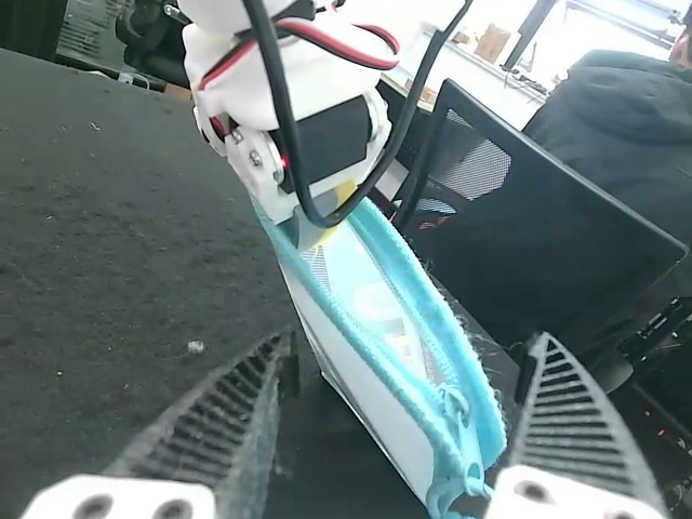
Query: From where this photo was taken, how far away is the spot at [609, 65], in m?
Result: 0.802m
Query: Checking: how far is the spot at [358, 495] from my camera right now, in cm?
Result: 27.9cm
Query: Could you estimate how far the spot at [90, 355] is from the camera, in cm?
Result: 26.7cm
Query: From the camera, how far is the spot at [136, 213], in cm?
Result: 38.6cm
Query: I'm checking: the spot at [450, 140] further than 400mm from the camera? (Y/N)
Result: Y
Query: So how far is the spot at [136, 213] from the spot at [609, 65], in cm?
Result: 78.1cm
